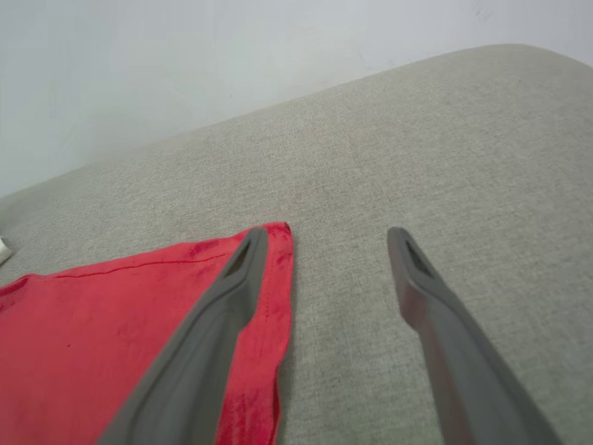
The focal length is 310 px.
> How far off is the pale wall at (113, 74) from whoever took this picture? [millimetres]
Approximately 512 millimetres.
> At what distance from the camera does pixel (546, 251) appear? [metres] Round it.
I'd estimate 0.14 metres.
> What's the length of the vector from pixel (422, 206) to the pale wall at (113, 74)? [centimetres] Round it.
Straight line: 55 centimetres.
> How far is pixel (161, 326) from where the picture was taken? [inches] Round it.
Estimated at 7 inches.
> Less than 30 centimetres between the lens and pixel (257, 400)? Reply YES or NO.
YES
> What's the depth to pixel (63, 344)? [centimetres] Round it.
I'd estimate 19 centimetres.
